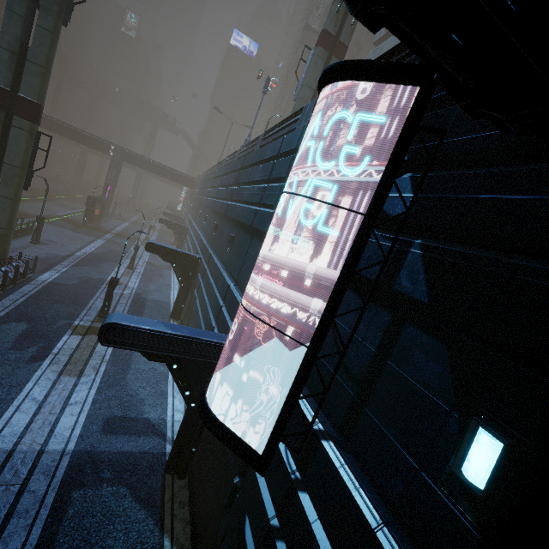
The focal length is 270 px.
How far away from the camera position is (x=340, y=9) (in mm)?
18375

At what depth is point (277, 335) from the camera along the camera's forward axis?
669 centimetres

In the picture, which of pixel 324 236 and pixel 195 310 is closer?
pixel 324 236

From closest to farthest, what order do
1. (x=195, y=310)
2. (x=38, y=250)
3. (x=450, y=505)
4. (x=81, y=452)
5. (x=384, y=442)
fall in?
1. (x=450, y=505)
2. (x=384, y=442)
3. (x=81, y=452)
4. (x=195, y=310)
5. (x=38, y=250)

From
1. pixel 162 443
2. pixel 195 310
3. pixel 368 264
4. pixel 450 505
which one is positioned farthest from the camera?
pixel 195 310

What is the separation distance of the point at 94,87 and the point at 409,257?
103465 mm

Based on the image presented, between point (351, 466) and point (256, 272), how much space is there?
640 cm

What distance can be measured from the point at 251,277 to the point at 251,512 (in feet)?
20.3

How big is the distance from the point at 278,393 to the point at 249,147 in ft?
53.3

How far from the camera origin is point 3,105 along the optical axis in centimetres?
1430

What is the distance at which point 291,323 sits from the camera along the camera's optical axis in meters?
6.28

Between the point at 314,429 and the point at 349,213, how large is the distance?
12.4 feet

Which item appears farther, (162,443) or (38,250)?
(38,250)

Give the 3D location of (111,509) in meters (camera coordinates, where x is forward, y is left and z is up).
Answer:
(7.38, 4.37, -6.33)

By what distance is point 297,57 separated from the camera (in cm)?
5800

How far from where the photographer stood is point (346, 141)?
596 centimetres

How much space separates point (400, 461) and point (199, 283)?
1524 centimetres

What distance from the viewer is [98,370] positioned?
12.1 metres

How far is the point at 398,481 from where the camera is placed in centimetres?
315

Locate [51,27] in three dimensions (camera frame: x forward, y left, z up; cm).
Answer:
(1415, 1147, 1276)

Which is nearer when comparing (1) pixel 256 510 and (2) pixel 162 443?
(1) pixel 256 510

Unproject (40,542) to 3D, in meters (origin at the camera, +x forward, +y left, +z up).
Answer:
(6.27, 5.34, -6.13)

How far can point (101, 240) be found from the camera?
3266cm
